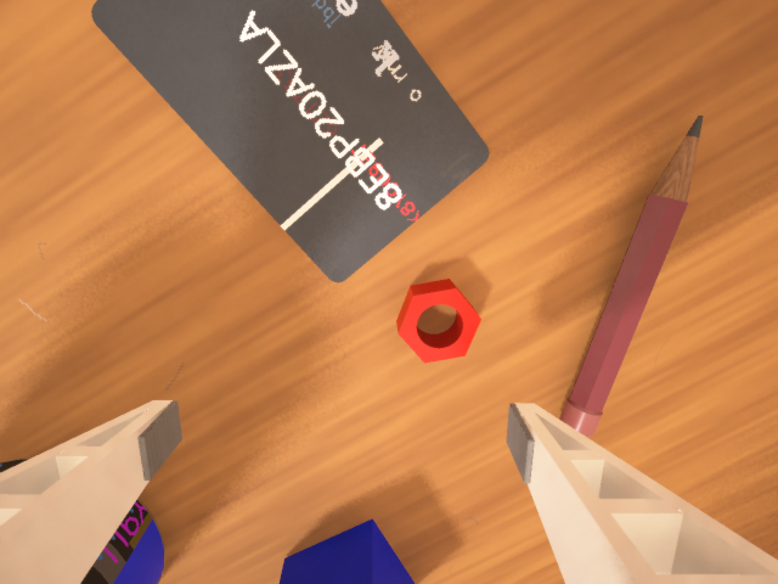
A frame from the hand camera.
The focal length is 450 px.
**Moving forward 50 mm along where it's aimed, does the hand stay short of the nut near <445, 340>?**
no

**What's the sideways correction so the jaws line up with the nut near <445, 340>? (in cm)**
From here, 2.6 cm to the right.

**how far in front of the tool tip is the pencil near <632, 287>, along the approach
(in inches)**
About 0.8 in along the axis.

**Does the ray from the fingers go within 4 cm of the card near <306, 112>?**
no

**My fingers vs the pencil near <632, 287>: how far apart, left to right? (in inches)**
Maybe 2.9 in to the right.

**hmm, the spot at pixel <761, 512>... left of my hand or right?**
Right, I think.

